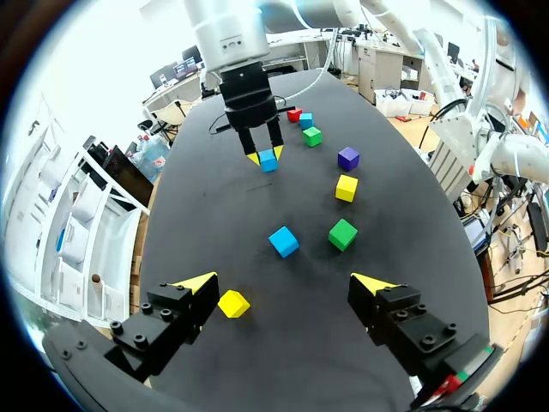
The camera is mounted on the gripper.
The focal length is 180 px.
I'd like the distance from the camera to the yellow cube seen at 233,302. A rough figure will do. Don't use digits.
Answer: twenty-two centimetres
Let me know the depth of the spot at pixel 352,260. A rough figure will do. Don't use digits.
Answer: twenty-five centimetres
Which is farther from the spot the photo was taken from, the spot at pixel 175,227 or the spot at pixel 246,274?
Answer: the spot at pixel 175,227
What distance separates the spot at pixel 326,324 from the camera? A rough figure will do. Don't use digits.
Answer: twenty-one centimetres
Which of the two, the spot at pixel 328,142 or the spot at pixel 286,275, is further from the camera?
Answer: the spot at pixel 328,142
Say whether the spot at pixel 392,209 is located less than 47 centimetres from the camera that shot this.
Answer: yes
